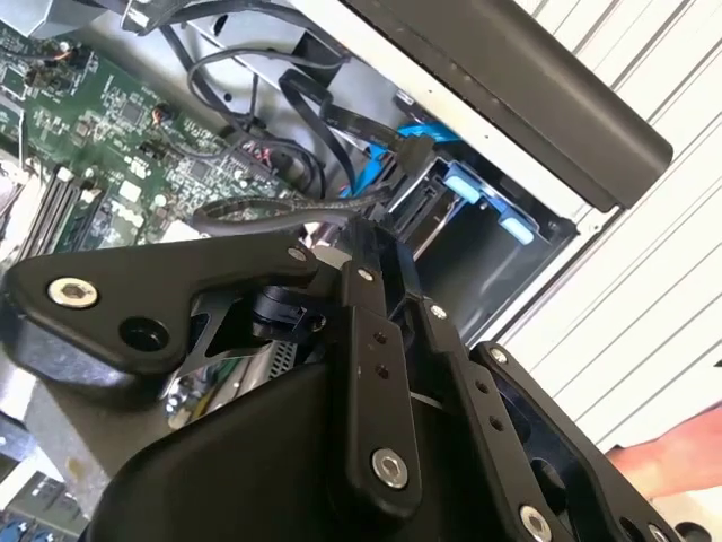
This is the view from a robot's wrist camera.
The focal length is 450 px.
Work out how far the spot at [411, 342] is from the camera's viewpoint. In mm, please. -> 119 mm
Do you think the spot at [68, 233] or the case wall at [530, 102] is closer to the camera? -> the case wall at [530, 102]
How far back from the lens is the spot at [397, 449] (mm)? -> 70 mm
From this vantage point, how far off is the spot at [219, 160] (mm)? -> 328 mm
